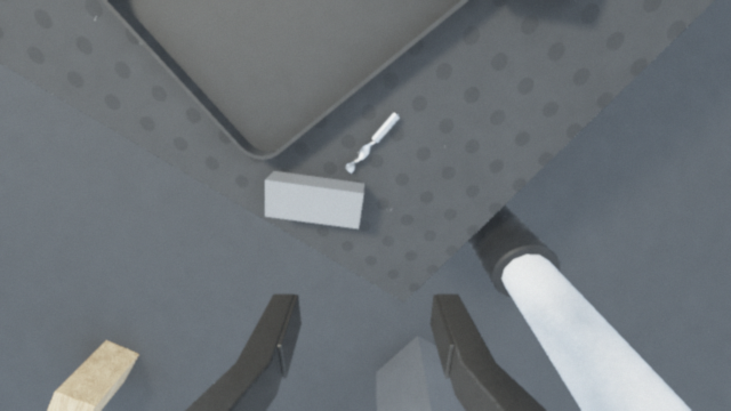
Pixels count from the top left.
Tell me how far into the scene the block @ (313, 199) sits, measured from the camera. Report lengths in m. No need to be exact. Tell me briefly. 0.3 m from the camera.
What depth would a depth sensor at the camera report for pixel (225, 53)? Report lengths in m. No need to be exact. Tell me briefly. About 0.3 m from the camera.
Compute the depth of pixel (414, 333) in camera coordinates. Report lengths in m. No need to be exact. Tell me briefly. About 1.6 m.
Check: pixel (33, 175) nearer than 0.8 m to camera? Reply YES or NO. NO
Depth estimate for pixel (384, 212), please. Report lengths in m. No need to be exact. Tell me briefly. 0.4 m from the camera.
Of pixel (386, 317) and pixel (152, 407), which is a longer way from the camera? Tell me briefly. Pixel (152, 407), it's more distant.
